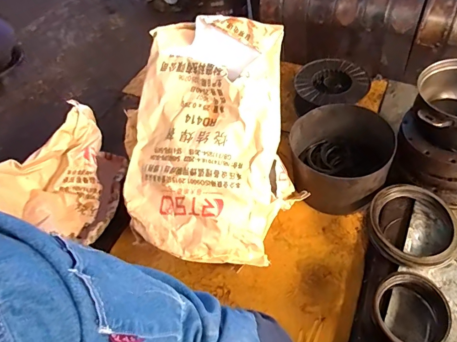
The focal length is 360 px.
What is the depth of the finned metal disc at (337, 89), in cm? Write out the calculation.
Edge pixels: (294, 97), (370, 80)
Real size: about 24.7 cm
Size in the image = sqrt((370 - 294)^2 + (97 - 80)^2) = 78 px
Depth = focal length * real size / size in the image = 360 * 24.7 / 78 = 114.0 cm
